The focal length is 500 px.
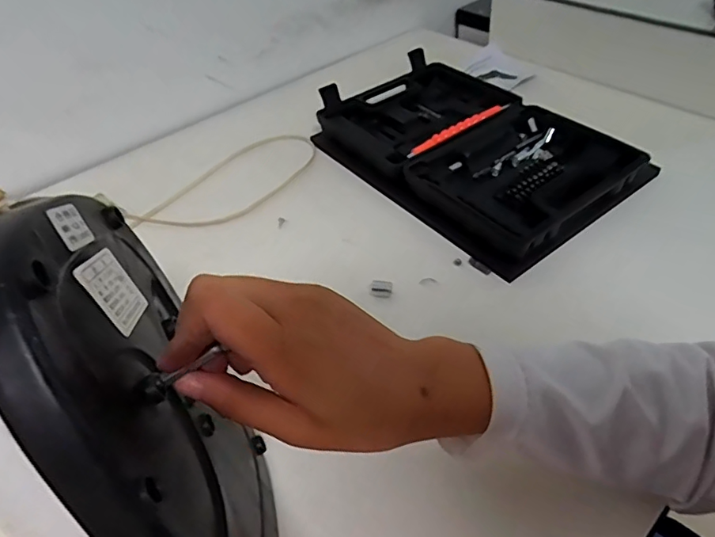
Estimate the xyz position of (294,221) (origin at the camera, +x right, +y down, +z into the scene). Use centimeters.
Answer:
(-6.7, -5.1, 55.2)

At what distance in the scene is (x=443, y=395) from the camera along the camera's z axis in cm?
23.6

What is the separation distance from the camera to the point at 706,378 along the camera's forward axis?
272 mm

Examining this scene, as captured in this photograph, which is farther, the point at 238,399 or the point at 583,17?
the point at 583,17

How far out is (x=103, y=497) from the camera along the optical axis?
0.560 ft

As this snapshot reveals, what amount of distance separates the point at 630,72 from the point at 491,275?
40.2 centimetres

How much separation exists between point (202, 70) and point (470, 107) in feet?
1.243

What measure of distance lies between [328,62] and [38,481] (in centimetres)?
74.0

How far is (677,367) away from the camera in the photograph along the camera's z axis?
10.96 inches

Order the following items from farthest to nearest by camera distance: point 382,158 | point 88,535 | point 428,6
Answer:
point 428,6 → point 382,158 → point 88,535

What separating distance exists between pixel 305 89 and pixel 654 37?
19.13 inches

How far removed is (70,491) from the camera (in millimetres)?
166

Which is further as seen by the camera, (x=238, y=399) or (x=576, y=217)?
(x=576, y=217)

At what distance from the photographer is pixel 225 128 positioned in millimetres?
757

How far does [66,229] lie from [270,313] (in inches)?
3.80

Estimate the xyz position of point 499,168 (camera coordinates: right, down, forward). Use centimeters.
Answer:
(15.8, -11.1, 54.9)

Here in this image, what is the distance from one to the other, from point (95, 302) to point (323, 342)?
0.097m

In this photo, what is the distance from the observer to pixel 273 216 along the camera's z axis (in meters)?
0.559

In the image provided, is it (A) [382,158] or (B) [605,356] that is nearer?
(B) [605,356]

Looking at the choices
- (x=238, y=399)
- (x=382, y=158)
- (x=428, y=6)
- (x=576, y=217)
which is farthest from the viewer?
(x=428, y=6)

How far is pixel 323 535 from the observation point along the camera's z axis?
31.6 centimetres

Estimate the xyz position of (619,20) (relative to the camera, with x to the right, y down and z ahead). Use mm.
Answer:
(364, -342, 676)

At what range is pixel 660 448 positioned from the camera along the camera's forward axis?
0.266m
